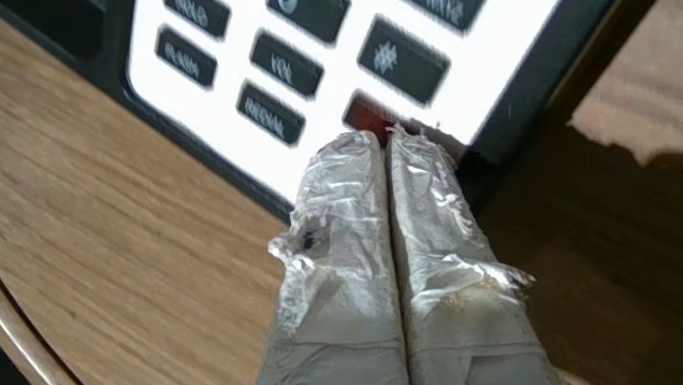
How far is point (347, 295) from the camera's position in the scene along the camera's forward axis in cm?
9.0

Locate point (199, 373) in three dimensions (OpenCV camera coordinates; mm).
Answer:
(-48, 61, 227)

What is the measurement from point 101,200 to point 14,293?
0.077 meters

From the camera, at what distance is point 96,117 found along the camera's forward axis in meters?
0.209

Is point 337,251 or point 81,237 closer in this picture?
point 337,251

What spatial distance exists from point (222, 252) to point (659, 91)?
124 mm

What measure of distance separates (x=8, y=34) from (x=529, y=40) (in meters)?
0.174

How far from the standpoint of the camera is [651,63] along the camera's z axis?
13.5cm

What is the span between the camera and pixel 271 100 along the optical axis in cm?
13.4

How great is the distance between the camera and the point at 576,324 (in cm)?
16.5

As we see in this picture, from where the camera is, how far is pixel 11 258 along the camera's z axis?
25.9 centimetres

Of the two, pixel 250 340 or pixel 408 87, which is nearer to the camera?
pixel 408 87

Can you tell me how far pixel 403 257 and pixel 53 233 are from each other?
18.0cm

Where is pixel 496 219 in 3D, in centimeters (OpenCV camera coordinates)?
(3.6, 0.7, 16.4)

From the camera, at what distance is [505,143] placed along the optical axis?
117mm

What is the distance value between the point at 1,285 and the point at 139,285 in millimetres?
82

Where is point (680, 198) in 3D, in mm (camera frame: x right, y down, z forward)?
(69, 1, 142)

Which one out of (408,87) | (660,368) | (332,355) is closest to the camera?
(332,355)

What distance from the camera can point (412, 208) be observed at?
0.105 meters

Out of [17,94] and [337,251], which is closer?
[337,251]

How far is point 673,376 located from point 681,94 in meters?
0.066

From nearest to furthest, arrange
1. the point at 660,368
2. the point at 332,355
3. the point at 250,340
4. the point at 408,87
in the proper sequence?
the point at 332,355, the point at 408,87, the point at 660,368, the point at 250,340

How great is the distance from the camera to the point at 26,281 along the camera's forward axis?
25.9 cm
